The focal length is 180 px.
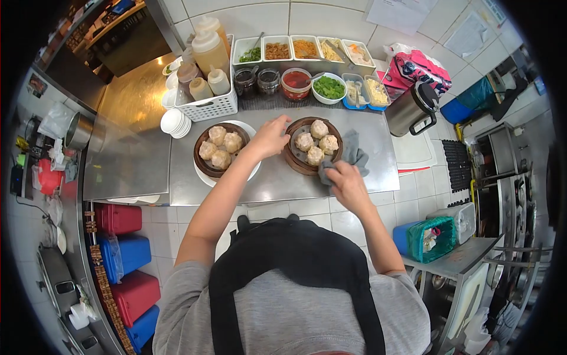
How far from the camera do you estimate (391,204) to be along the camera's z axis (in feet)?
4.291

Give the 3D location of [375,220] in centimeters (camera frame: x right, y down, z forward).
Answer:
(19.7, 7.8, 35.2)

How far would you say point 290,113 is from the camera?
50.1 cm

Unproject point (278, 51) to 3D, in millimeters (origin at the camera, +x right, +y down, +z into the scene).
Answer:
(-17, -433, 476)

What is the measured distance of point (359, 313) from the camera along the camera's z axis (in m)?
0.162

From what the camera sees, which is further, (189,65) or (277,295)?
(189,65)

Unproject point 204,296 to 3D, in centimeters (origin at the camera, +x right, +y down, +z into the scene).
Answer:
(-9.4, 13.2, 16.9)

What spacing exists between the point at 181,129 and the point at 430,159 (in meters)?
0.975

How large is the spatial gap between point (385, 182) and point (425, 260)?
910 mm

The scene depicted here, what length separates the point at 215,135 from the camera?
1.345 ft

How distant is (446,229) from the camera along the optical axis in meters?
0.942

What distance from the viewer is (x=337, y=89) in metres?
0.466

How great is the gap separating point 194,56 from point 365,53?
0.536m

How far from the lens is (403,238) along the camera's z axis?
108.6 centimetres

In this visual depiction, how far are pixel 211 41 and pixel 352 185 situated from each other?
0.449 m

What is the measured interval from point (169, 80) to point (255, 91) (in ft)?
0.964

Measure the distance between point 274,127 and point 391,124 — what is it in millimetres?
511

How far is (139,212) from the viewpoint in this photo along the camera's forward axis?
117.6 centimetres

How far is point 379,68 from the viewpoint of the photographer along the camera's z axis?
1.717ft
